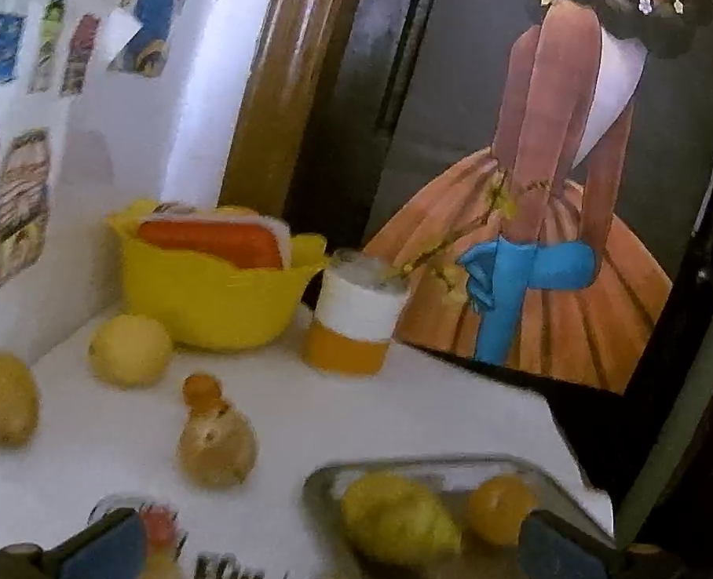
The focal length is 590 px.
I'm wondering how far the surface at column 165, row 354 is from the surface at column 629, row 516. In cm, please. 110.2 centimetres
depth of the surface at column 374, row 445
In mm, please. Close to 448 millimetres.
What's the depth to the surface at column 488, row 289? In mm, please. 952 millimetres or so.
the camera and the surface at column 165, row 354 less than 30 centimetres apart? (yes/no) No
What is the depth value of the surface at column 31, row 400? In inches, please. Looks like 12.0 inches.
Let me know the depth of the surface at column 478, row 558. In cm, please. Depth: 33.4 centimetres.
